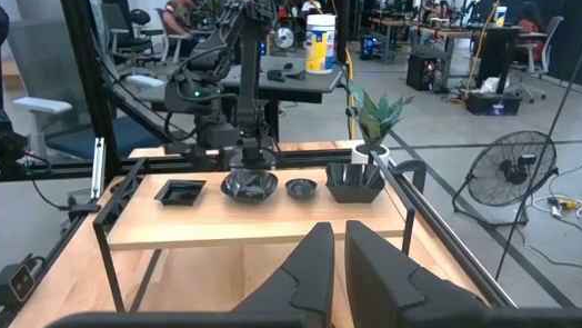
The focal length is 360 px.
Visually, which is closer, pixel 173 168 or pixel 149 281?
pixel 149 281

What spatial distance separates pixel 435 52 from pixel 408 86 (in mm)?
524

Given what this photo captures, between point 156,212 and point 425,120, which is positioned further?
point 425,120

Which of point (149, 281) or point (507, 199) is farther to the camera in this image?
point (507, 199)

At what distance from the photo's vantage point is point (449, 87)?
4.60m

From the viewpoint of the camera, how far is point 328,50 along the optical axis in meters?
1.38

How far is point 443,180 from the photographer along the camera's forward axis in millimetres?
2577

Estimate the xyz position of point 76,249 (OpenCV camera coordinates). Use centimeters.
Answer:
(-39.8, 15.9, 67.8)

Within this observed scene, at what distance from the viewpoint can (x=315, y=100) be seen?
125.5cm

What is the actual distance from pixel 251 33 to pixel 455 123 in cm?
346.6

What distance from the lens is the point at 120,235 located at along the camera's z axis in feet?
1.56

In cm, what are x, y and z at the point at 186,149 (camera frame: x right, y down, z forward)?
(-20.1, -2.7, 70.6)

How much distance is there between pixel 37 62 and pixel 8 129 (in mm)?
1192

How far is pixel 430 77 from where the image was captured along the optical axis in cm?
465.3

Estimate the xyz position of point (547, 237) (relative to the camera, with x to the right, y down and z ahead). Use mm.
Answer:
(1500, 429, 2021)

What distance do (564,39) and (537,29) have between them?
15.14 inches

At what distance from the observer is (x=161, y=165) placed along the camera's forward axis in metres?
0.87

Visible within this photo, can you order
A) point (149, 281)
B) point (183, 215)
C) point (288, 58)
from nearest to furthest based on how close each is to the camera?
point (183, 215), point (149, 281), point (288, 58)

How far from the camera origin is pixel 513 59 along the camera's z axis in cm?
401.2

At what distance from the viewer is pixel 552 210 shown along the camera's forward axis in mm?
2276

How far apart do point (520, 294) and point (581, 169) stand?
69.87 inches

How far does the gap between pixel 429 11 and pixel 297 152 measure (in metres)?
4.47

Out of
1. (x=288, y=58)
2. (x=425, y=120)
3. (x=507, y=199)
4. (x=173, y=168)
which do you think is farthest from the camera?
(x=425, y=120)
